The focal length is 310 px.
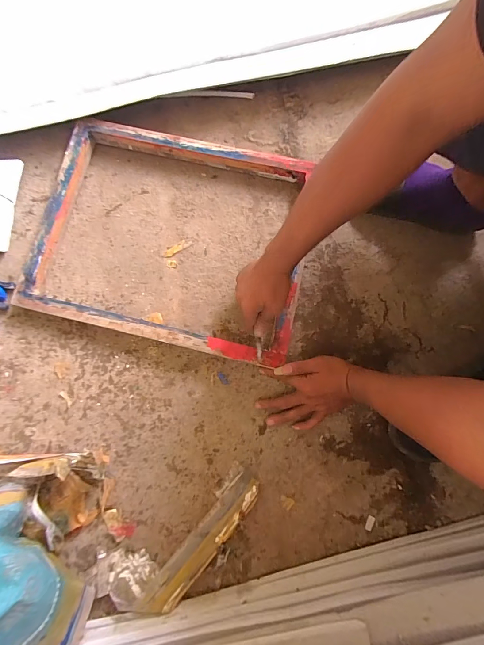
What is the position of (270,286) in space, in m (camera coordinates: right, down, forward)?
(0.043, -0.056, 0.478)

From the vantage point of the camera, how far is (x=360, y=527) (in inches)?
20.92

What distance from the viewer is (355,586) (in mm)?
467

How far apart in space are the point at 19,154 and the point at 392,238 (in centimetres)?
75.8

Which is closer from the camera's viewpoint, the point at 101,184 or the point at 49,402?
the point at 49,402

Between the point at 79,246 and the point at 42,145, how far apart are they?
0.741ft

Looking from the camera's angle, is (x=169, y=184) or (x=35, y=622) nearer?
(x=35, y=622)

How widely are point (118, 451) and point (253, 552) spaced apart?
0.895 ft

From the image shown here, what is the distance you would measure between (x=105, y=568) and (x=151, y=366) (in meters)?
0.32

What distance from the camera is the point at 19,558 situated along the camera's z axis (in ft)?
1.28

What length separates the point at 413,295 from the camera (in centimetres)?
58.3

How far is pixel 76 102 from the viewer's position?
22.85 inches

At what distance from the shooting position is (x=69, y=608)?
45.1 cm

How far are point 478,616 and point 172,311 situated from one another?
0.60 metres

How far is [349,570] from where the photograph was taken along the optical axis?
1.612 ft

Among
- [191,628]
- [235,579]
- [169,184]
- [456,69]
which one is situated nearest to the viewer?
[456,69]

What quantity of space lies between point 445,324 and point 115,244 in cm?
63.1

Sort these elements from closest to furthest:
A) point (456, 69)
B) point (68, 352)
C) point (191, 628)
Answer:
point (456, 69) < point (191, 628) < point (68, 352)

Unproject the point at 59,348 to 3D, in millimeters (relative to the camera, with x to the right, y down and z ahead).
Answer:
(-337, 47, 567)

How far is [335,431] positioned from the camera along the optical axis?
560mm

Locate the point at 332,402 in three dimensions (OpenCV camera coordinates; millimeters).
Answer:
(151, 133, 538)

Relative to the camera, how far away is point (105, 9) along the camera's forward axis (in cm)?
70.2

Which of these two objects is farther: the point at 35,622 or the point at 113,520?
the point at 113,520
